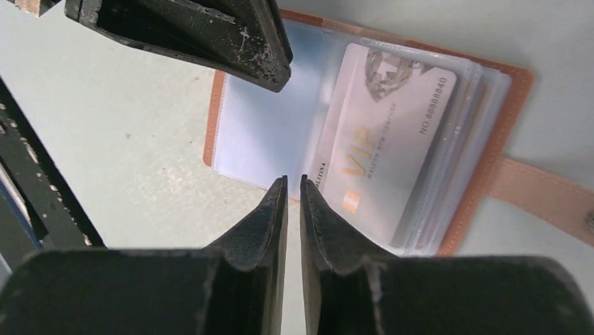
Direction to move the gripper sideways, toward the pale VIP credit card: right.
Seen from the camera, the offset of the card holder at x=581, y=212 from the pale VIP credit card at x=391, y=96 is 3.6 inches to the right, 2.1 inches down and 0.2 inches forward.
